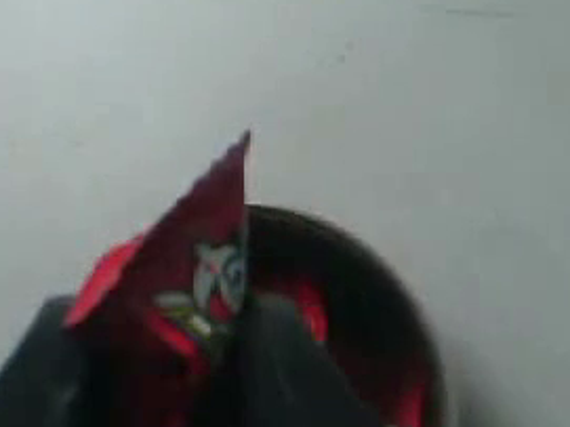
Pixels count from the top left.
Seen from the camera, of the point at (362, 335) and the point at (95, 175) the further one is the point at (95, 175).
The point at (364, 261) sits 0.18 m from the camera.
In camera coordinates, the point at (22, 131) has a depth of 0.28 m.
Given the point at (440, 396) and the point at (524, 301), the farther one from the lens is the point at (524, 301).
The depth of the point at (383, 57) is 0.27 m.
